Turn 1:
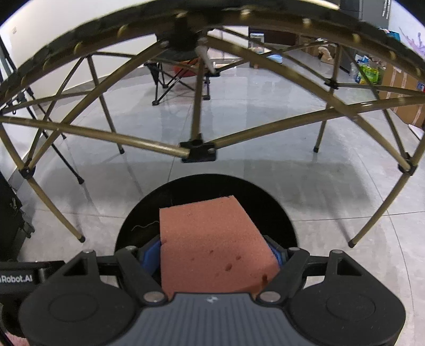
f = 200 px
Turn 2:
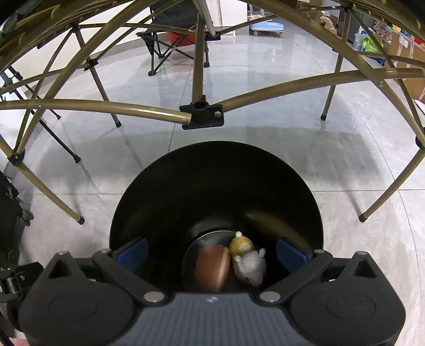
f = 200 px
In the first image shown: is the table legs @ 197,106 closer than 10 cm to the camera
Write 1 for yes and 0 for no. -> 0
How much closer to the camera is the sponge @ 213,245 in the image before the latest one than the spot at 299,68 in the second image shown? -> 78.7 cm
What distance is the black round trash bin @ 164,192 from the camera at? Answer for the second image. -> ~26.4 cm
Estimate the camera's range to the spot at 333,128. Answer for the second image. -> ~62.7 cm
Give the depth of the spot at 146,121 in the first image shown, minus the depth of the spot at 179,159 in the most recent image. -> 70.9 cm
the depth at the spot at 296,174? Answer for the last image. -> ~20.2 cm
